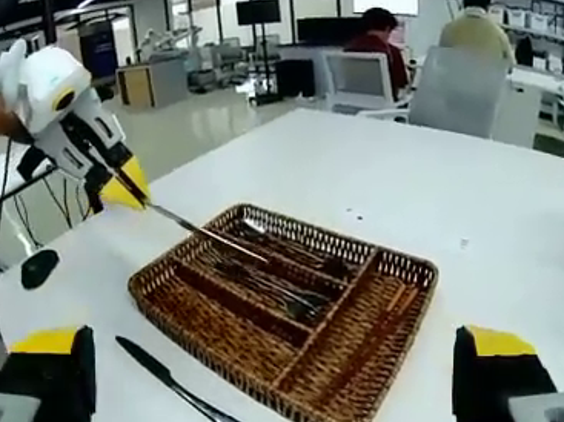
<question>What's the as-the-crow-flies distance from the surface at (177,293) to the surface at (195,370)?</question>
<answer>139mm</answer>
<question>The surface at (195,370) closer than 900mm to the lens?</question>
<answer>yep</answer>
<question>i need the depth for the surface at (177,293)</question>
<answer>457mm</answer>
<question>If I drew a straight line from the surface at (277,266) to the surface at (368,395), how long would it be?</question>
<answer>224mm</answer>
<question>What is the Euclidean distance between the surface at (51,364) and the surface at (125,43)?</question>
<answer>6858mm</answer>
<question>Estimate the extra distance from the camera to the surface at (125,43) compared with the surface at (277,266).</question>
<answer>4792mm</answer>
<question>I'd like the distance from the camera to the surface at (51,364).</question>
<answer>68mm</answer>
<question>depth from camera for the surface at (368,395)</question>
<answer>303mm</answer>
